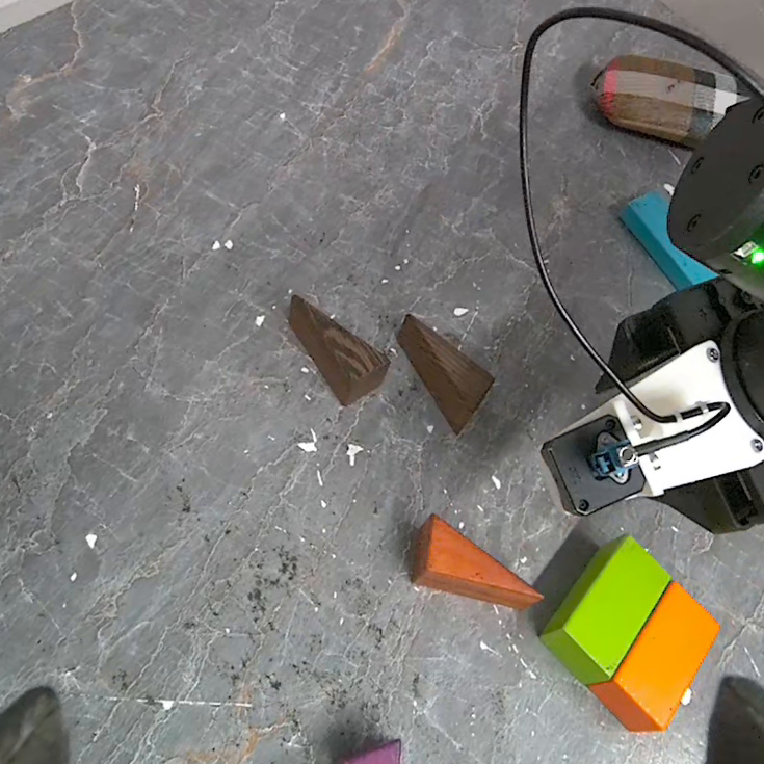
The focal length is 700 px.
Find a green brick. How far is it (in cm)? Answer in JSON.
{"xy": [603, 613], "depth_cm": 32.9}
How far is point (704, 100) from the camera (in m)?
0.519
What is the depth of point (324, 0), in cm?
53.6
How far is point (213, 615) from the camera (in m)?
0.322
